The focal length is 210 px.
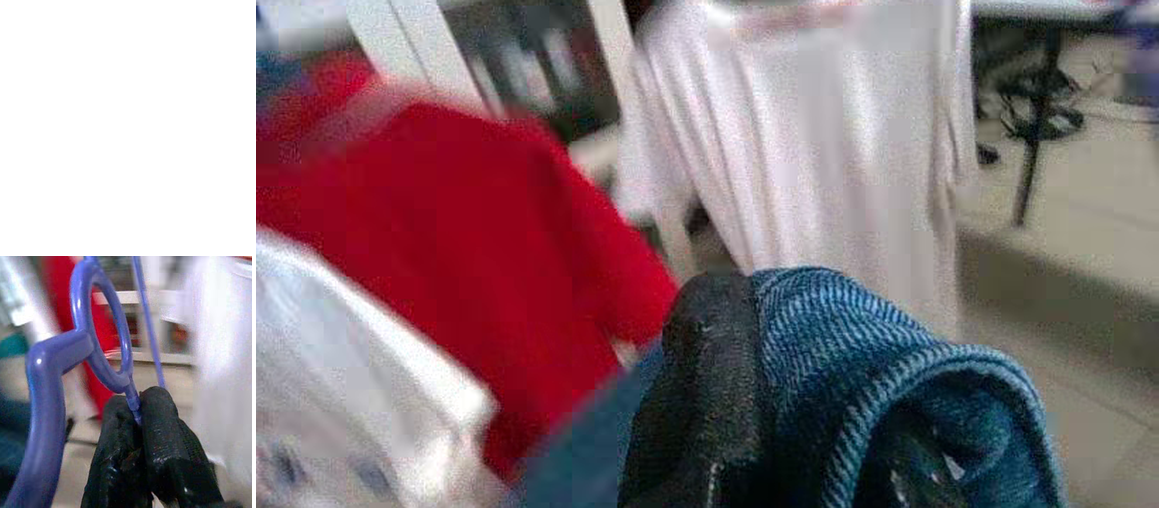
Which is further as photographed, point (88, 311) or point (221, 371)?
point (221, 371)

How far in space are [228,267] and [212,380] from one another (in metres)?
0.289

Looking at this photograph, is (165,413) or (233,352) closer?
(165,413)

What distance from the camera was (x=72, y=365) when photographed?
6.4cm

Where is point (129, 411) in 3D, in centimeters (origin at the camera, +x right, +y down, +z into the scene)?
(0.1, 1.1, 7.9)

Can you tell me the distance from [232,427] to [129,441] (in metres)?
0.627

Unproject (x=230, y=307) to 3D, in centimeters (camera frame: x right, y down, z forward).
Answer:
(25.4, -18.1, 51.5)

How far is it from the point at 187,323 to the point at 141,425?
636 millimetres

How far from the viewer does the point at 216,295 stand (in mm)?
539

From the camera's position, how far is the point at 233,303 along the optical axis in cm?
50.5

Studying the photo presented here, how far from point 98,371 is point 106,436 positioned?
0.068ft

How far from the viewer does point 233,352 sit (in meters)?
0.537

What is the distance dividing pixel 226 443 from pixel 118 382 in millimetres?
670

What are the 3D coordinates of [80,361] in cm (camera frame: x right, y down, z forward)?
(-1.4, -0.6, 6.5)

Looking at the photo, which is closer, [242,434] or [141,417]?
[141,417]

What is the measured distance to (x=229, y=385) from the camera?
57.6 cm

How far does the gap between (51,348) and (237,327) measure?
1.803 ft

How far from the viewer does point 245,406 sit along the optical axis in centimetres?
55.0

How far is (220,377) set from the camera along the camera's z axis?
23.23 inches

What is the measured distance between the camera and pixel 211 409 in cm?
65.2

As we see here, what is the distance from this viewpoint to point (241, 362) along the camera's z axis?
528 millimetres
